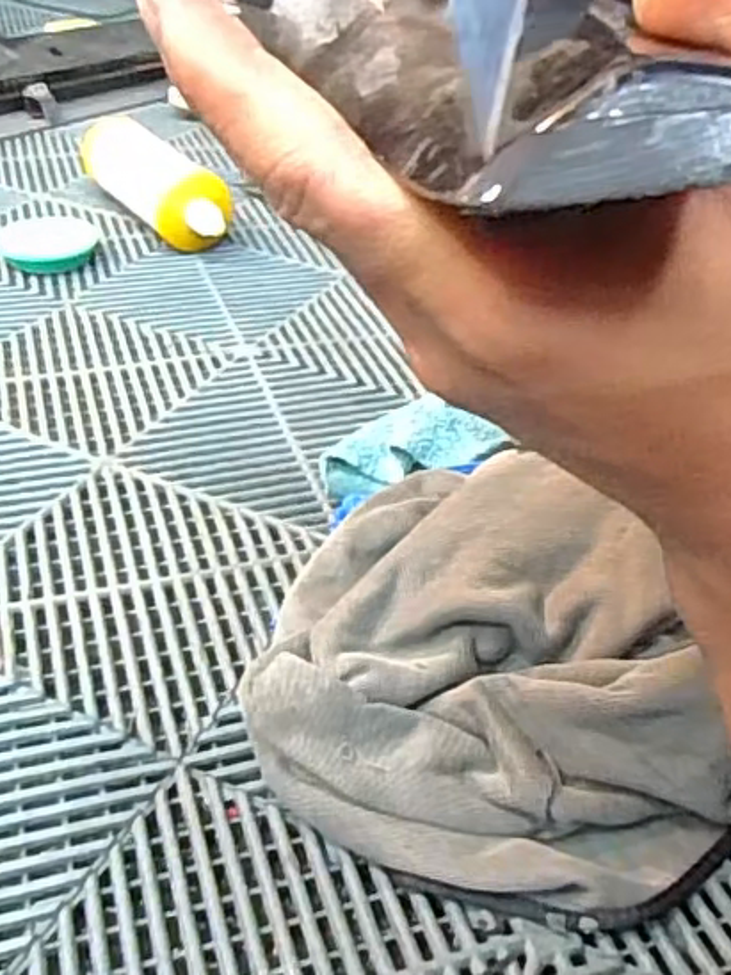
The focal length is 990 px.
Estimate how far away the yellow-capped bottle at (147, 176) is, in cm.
105.6
